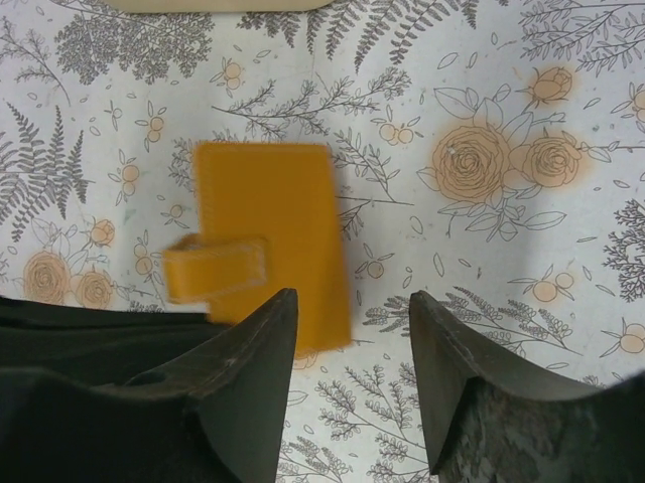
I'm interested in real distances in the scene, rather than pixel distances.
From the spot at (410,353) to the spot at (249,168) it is 13.1 cm.
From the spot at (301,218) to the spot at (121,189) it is 15.2 cm.
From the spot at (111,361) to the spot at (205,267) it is 4.6 cm.
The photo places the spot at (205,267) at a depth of 17.5 cm.
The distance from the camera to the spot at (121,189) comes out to 29.5 cm.
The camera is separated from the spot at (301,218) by 20.7 cm.
